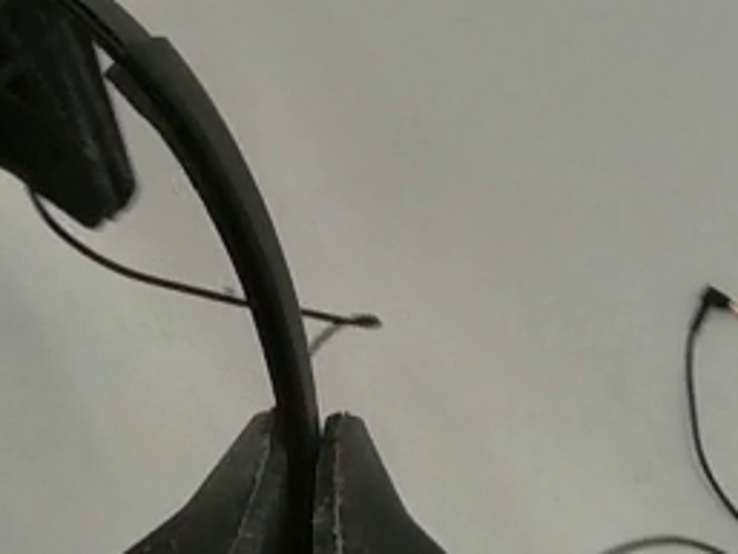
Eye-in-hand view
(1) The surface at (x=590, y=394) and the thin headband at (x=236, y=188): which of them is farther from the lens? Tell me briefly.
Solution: Probably the surface at (x=590, y=394).
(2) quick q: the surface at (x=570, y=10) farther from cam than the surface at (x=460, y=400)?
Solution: Yes
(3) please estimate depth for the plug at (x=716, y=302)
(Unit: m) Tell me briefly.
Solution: About 0.531 m from the camera.
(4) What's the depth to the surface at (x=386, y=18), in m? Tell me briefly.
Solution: Looks like 0.597 m.
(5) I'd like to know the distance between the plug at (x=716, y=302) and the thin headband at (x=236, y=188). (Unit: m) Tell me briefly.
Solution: Around 0.444 m, point to point.
